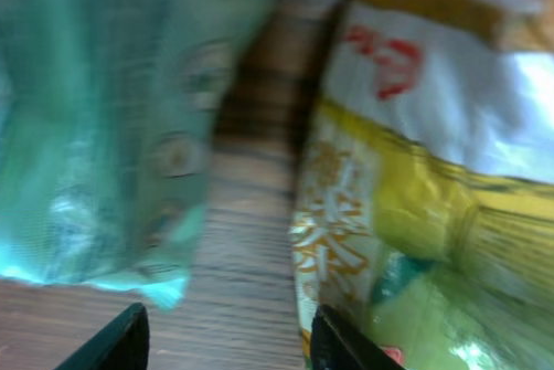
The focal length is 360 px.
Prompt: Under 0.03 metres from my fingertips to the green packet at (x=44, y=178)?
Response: No.

